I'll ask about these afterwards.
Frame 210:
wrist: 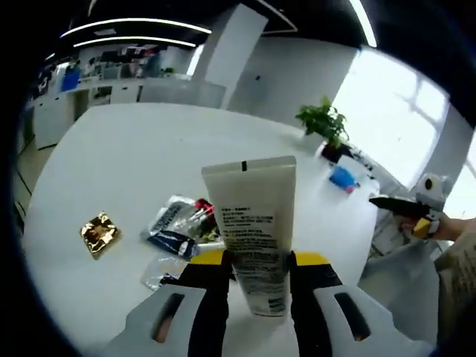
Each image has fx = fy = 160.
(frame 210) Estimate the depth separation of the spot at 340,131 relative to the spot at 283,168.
Approx. 0.814 m.
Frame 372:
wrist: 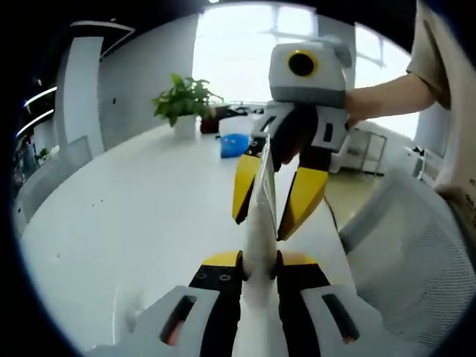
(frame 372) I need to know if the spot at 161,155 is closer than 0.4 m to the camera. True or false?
False.
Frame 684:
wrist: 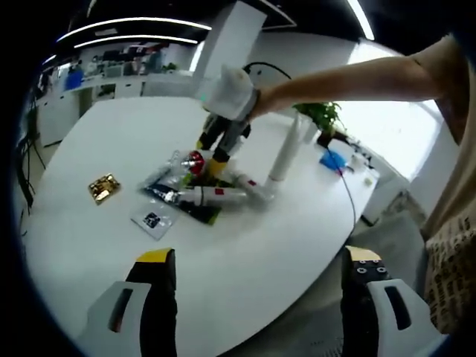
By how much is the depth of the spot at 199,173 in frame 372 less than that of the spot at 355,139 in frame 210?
1.444 m.
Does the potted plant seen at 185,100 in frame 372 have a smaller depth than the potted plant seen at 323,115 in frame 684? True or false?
True.
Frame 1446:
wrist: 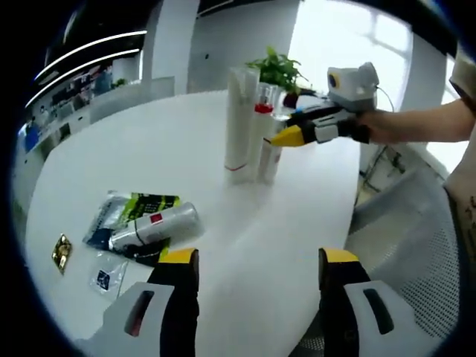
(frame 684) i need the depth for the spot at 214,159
Approx. 0.274 m.
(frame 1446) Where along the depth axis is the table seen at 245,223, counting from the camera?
Approx. 0.214 m.
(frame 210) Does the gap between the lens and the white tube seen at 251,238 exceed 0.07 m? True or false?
True.
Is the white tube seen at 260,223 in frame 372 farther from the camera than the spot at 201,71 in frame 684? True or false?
False.
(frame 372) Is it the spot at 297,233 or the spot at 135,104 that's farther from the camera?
The spot at 135,104.
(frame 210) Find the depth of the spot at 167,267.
Approx. 0.162 m.
